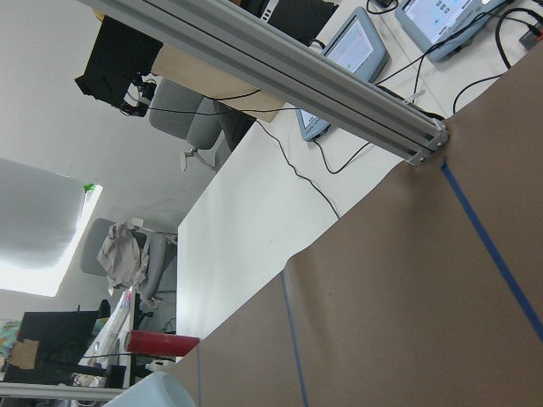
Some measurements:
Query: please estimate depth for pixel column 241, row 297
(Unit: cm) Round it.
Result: 117 cm
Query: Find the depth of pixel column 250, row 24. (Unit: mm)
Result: 412 mm
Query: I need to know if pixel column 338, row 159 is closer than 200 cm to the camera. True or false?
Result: True
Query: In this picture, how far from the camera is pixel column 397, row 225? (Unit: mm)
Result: 618 mm
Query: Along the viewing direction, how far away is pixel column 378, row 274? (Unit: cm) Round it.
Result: 62 cm
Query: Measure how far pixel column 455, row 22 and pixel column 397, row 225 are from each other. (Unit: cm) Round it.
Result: 40 cm
